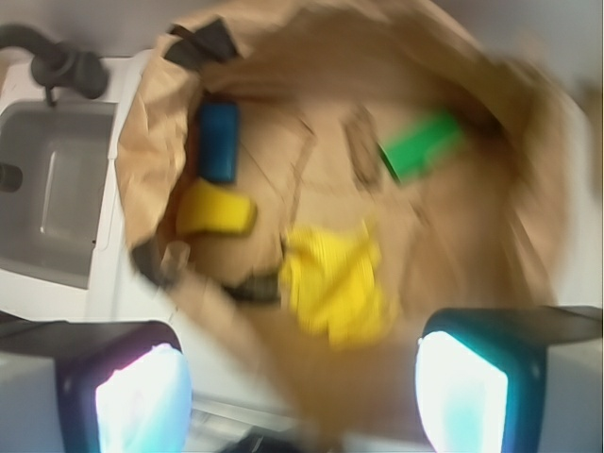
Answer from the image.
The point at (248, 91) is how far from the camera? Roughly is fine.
26 centimetres
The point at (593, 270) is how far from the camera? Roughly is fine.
23 centimetres
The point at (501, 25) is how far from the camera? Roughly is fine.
19 centimetres
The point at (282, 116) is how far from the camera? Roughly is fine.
26 centimetres
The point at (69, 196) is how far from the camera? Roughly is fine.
37 centimetres
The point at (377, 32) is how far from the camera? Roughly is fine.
20 centimetres
